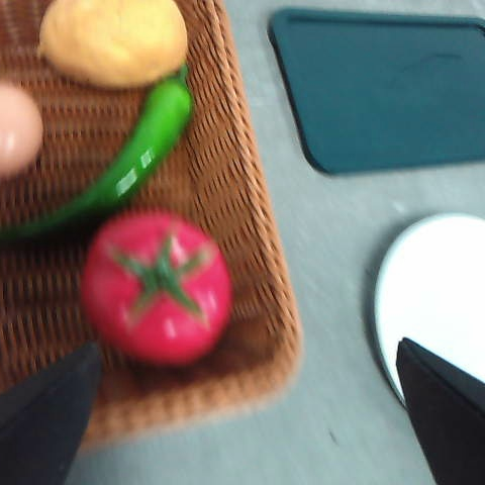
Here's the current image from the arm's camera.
Suppose the right side of the image were blacked out. Would the long green pepper located at 167,111 be hidden?
A: no B: yes
A: no
For someone behind the camera facing the same way, is the plate located at 463,290 on their left-hand side?
A: no B: yes
A: no
Should the operator aim the camera further left or right to frame the plate located at 463,290 in the middle?
A: left B: right
B: right
Cropping away the upper part of the picture bit by bit, which of the tomato located at 156,282 or the long green pepper located at 167,111 is the last to remain?
A: the long green pepper B: the tomato
B: the tomato
